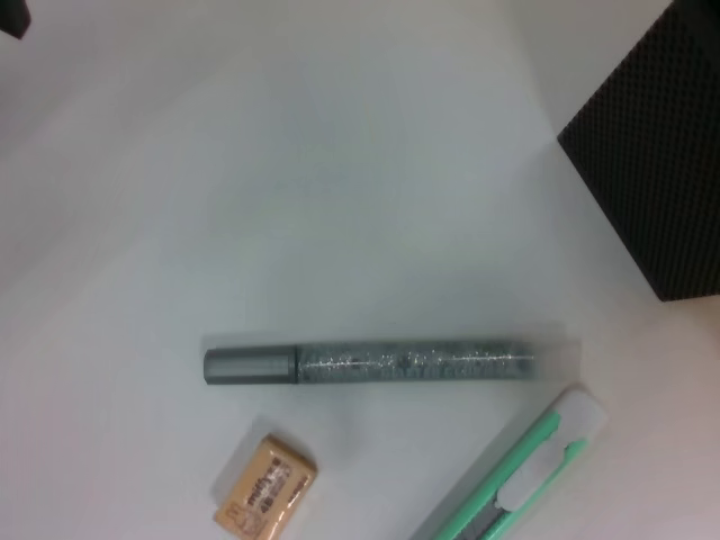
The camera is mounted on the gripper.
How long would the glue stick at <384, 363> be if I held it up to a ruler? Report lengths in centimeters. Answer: The maximum extent of the glue stick at <384, 363> is roughly 13.2 cm.
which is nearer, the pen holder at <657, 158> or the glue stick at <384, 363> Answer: For the pen holder at <657, 158> versus the glue stick at <384, 363>, closer to the camera is the pen holder.
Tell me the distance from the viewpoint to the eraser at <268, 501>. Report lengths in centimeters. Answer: In camera coordinates, the eraser at <268, 501> has a depth of 23.2 cm.
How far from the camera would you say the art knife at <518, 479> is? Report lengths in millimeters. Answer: The art knife at <518, 479> has a depth from the camera of 230 mm.
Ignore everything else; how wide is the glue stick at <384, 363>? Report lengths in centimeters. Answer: The width of the glue stick at <384, 363> is 1.4 cm.
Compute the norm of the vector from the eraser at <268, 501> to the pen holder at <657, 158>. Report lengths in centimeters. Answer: Between the eraser at <268, 501> and the pen holder at <657, 158>, the distance is 16.4 cm.
